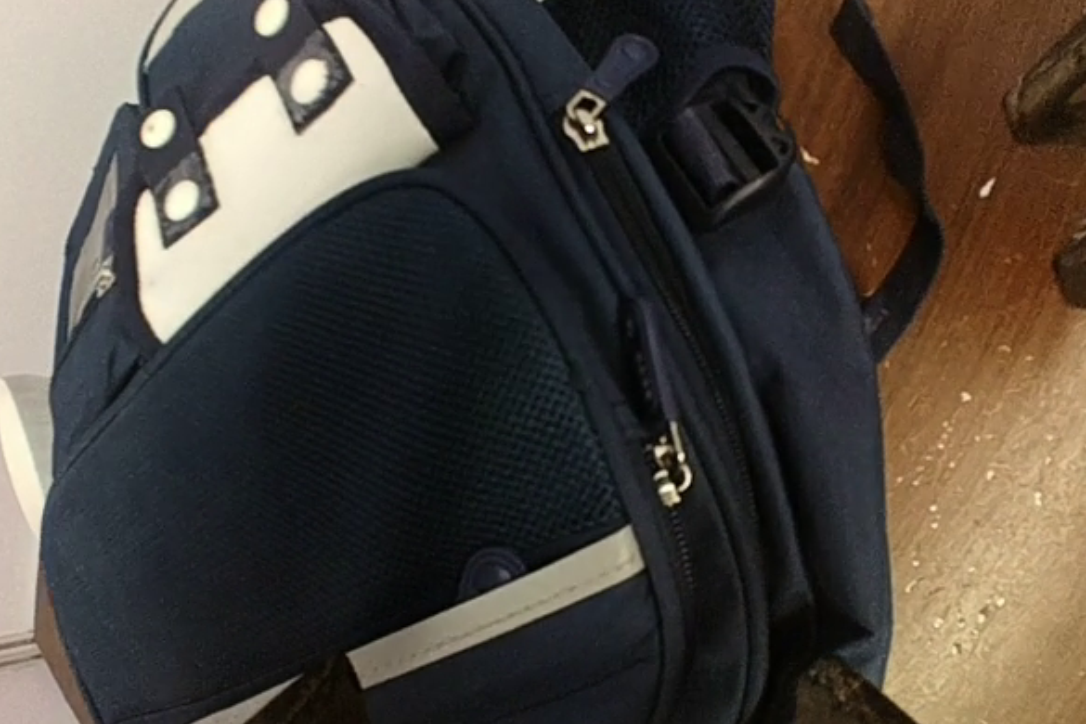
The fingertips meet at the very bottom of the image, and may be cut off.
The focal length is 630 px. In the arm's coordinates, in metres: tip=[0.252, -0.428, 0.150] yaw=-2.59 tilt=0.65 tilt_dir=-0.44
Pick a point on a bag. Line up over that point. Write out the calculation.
Bag: at (470, 342)
Where the gripper would land: (630, 647)
Offset right in the image ≈ -0.033 m
Offset up in the image ≈ 0.063 m
Image right, in the arm's axes = (cos(yaw), sin(yaw)) = (cos(-2.59), sin(-2.59)) = (-0.852, -0.524)
Image up, in the arm's axes = (-sin(yaw), cos(yaw)) = (0.524, -0.852)
Move = offset right · image right + offset up · image up = -0.033 · (-0.852, -0.524) + 0.063 · (0.524, -0.852) = (0.061, -0.036) m
Goal = tip + move = (0.252, -0.428) + (0.061, -0.036) = (0.313, -0.464) m
Length of the move = √(0.061² + (-0.036)²) = 0.071 m
Lined up before the move (within 0.02 m)? 0.071 ≥ 0.02, so no
